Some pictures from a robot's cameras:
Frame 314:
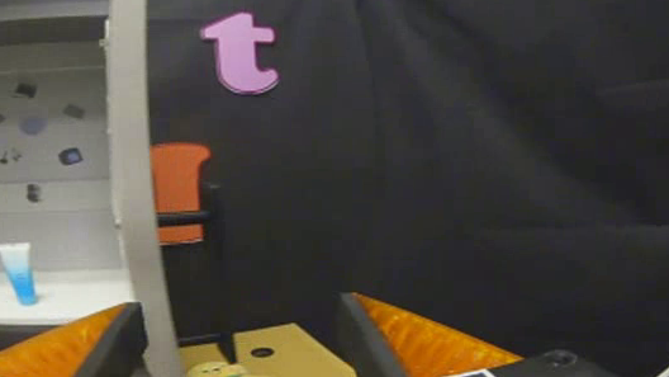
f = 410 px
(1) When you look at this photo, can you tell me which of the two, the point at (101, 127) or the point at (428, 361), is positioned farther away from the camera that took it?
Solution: point at (101, 127)
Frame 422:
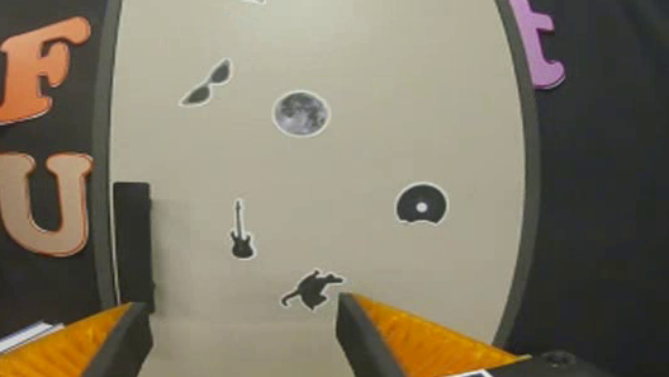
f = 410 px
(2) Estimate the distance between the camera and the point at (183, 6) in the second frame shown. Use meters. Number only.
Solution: 0.333
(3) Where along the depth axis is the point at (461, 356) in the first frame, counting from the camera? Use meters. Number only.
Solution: 0.107
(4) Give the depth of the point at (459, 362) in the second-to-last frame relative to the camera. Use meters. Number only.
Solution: 0.104
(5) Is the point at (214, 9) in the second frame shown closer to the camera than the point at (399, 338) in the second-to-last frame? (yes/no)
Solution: No
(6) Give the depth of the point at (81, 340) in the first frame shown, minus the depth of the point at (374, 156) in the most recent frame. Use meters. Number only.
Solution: -0.242
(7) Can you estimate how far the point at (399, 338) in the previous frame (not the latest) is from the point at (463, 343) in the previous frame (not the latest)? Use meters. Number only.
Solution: 0.021
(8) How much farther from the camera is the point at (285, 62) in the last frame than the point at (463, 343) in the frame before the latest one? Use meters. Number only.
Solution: 0.225
